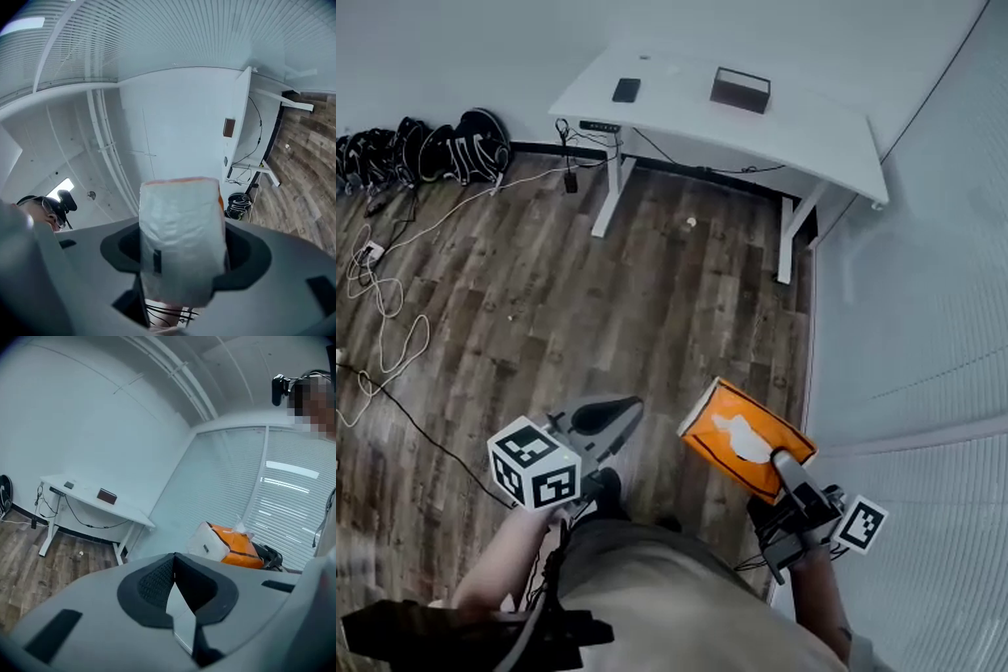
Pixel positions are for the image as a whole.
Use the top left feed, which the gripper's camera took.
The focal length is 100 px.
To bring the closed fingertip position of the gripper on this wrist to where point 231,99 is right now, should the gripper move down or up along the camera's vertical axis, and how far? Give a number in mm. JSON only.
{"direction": "up", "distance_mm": 1053}

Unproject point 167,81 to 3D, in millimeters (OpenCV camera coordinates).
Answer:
(-47, -1357, 1289)

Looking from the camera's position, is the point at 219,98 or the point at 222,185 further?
the point at 222,185

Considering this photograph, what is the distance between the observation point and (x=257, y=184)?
3.359 ft

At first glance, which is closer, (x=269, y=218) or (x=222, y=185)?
(x=269, y=218)

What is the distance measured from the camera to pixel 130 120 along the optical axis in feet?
6.439

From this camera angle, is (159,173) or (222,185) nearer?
(222,185)

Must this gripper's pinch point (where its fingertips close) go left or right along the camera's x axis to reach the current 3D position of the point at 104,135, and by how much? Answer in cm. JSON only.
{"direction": "left", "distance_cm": 127.4}

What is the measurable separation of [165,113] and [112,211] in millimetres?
3704

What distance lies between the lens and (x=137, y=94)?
1600 millimetres

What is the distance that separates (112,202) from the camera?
3214 mm

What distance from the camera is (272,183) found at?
98.3cm

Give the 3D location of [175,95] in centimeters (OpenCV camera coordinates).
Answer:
(9.0, -115.0, 137.4)

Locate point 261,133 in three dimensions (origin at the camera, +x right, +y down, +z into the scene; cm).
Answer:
(136.3, -53.1, 105.9)

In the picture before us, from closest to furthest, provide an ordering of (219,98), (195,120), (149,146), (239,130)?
1. (239,130)
2. (219,98)
3. (195,120)
4. (149,146)

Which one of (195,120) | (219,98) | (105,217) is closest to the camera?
(219,98)

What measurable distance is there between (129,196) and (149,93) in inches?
98.42

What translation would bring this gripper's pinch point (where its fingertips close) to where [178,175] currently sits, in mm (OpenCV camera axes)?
(219, 117, 2123)

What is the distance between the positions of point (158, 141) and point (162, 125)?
33.7 cm

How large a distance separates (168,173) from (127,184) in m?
1.160

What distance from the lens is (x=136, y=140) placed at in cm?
218.1

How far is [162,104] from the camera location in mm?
1540

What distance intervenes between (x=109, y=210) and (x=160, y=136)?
324.2 centimetres

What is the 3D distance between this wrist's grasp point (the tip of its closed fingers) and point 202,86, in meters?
1.686

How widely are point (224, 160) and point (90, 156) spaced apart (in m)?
2.974

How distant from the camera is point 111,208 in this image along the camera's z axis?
3364 mm

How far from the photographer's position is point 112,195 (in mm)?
2820
